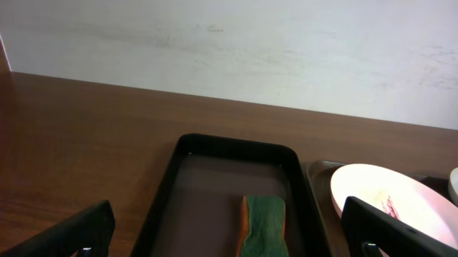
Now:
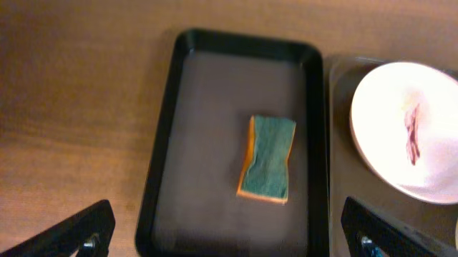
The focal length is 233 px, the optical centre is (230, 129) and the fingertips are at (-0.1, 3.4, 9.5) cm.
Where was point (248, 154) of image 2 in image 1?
[244, 226]
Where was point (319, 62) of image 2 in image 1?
[296, 159]
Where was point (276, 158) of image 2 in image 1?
[272, 228]
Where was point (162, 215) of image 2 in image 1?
out of view
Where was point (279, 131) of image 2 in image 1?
[271, 205]
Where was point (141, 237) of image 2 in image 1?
out of view
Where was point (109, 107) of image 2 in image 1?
[107, 191]
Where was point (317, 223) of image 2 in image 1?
out of view
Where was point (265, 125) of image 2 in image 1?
[257, 200]
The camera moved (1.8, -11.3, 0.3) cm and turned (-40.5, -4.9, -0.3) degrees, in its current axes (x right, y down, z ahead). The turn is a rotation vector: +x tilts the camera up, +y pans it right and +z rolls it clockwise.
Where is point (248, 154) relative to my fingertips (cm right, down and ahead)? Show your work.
Match in image 1: (244, 226)
Lens distortion: small
Without the rotation = (244, 226) rotated by (40.5, 4.9, 0.3) degrees = (264, 54)
Disparity in y = 54 - 154 = -100 px
Pixels from centre = 54 - 129 = -75 px
Depth = (focal length × move down - pixels from centre × move ahead) / disparity = (233 × (-11.3) - (-75) × 0.3) / (-100) = (-2632.9 - (-22.5)) / (-100) = -2610.4 / (-100) = 26.1 cm
Right of the camera = (x - centre x) × depth / focal length = (248 - 230) × 26.1 / 233 = 2.0 cm
Down from the camera = (y - centre y) × depth / focal length = (154 - 129) × 26.1 / 233 = 2.8 cm
Offset = (right, down, depth) - fingertips = (2.0, 2.8, 26.1) - (-0.1, 3.4, 9.5) = (2.1, -0.6, 16.6) cm
If I closed now, would that point be between the fingertips? no
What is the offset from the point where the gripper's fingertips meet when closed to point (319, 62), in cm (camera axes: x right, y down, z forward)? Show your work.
Match in image 1: (296, 159)
Lens distortion: small
Without the rotation = (296, 159) rotated by (40.5, 4.9, 0.3) degrees = (334, -25)
Disparity in y = -25 - 62 = -87 px
Pixels from centre = -25 - 129 = -154 px
Depth = (focal length × move down - pixels from centre × move ahead) / disparity = (233 × (-11.3) - (-154) × 0.3) / (-87) = (-2632.9 - (-46.2)) / (-87) = -2586.7 / (-87) = 29.7 cm
Right of the camera ≈ 11.5 cm
Down from the camera ≈ -8.6 cm
Offset = (right, down, depth) - fingertips = (11.5, -8.6, 29.7) - (-0.1, 3.4, 9.5) = (11.6, -12.0, 20.2) cm
If I closed now, would that point be between the fingertips? no
